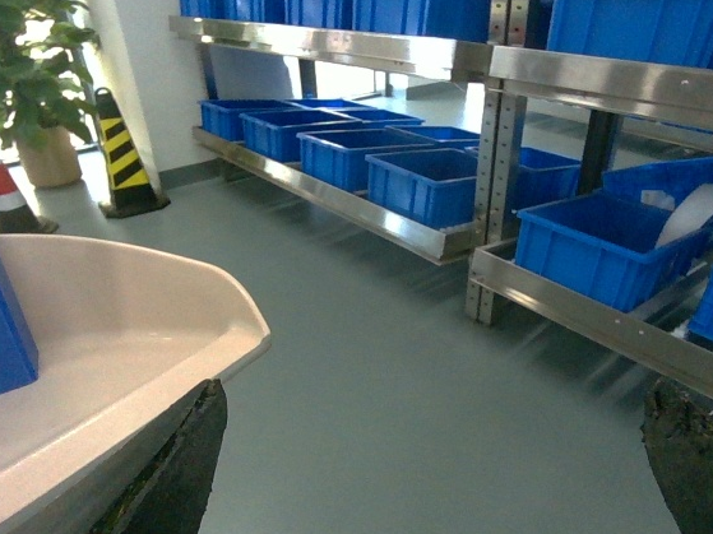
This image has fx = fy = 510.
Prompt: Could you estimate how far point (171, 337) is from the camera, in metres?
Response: 0.25 m

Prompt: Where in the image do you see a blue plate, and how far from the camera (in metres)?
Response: not visible

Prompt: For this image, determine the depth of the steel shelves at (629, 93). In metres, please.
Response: 0.98 m

